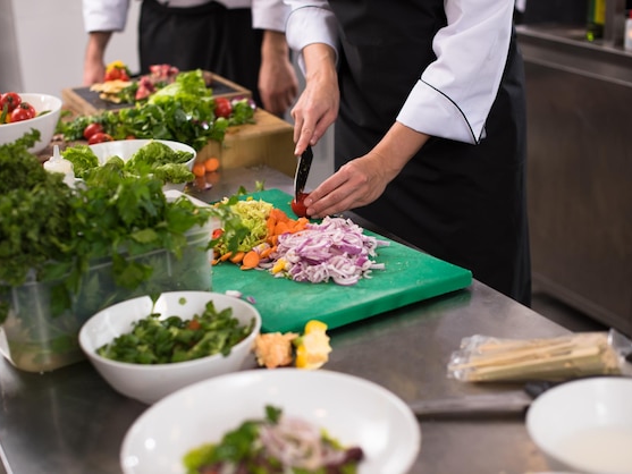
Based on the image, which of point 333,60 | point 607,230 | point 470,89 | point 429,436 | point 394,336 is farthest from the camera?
point 607,230

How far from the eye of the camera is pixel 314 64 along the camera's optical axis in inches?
86.0

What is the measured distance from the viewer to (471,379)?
1249mm

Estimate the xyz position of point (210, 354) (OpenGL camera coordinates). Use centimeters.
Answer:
(-14, -15, -119)

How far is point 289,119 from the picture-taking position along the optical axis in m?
5.19

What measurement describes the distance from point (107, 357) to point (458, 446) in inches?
18.4

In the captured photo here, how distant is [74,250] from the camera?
1220 mm

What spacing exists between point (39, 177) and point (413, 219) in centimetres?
112

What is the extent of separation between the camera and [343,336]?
1423mm

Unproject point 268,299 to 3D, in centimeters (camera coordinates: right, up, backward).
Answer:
(-8, -10, -148)

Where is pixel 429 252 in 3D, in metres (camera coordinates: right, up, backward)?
(0.27, -0.04, -2.19)

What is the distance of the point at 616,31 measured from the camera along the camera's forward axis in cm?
303

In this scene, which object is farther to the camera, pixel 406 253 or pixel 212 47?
pixel 212 47

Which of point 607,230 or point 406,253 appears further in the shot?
point 607,230

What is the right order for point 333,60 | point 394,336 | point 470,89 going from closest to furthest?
1. point 394,336
2. point 470,89
3. point 333,60

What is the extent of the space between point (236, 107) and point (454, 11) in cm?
74

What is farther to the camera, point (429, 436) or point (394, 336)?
point (394, 336)

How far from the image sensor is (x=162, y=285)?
137cm

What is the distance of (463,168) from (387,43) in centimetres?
33

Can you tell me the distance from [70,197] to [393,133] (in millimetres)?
804

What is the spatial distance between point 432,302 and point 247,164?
3.18ft

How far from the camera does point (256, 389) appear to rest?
1.08 meters

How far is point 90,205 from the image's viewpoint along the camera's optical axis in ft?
4.08
